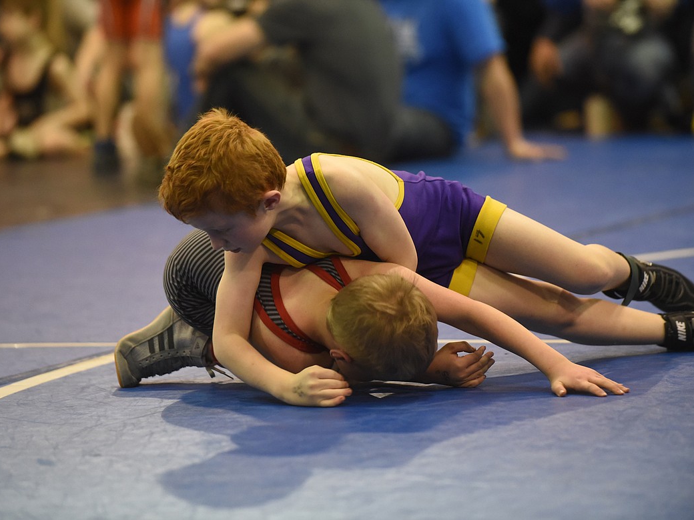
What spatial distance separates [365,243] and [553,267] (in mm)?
534

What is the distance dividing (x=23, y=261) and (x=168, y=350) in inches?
137

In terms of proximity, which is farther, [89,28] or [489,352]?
[89,28]

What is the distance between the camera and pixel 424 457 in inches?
133

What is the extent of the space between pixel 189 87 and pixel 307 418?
935cm

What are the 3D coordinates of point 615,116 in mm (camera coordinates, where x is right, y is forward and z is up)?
(2207, 15937, 1182)

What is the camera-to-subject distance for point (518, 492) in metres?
3.05

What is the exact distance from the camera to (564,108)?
18107 millimetres

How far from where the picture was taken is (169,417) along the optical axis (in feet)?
13.1

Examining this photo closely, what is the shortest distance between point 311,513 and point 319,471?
1.05 feet

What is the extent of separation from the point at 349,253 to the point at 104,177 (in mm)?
9457

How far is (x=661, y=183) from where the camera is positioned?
10277 millimetres

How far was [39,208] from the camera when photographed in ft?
35.7

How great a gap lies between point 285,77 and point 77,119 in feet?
18.1

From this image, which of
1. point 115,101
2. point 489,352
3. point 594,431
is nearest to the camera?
point 594,431

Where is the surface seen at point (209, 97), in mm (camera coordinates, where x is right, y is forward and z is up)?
(-795, 11229, 946)

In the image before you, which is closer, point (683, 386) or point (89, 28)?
point (683, 386)

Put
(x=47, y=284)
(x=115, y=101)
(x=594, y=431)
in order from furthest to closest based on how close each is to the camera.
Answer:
(x=115, y=101)
(x=47, y=284)
(x=594, y=431)

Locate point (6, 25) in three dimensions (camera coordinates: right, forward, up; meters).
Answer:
(-2.80, 15.89, 1.93)

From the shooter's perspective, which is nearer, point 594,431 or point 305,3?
point 594,431

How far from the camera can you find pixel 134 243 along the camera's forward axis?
8.55 meters

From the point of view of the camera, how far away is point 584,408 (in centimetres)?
382

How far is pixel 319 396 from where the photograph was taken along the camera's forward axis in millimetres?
3980
